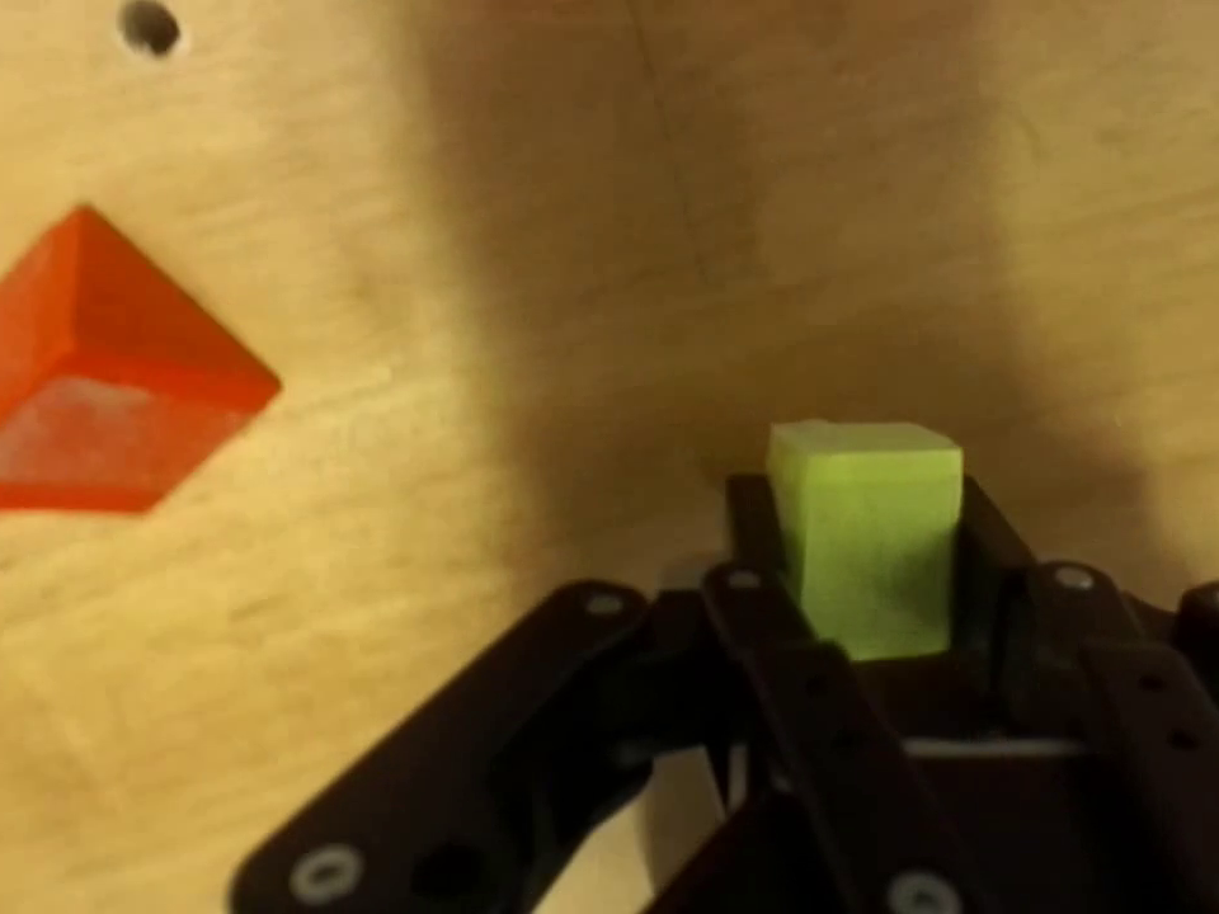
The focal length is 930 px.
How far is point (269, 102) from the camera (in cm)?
16.2
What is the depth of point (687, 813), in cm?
22.0
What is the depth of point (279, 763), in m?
0.205
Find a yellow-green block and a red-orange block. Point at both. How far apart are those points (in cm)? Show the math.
Yellow-green block: at (866, 480), depth: about 14.8 cm
Red-orange block: at (93, 385), depth: about 14.1 cm
Offset across the image: about 11.9 cm
Depth offset = 14.8 - 14.1 = 0.7 cm
Total distance = sqrt(offset across the image^2 + depth offset^2) = sqrt(11.9^2 + 0.7^2) = 11.9 cm
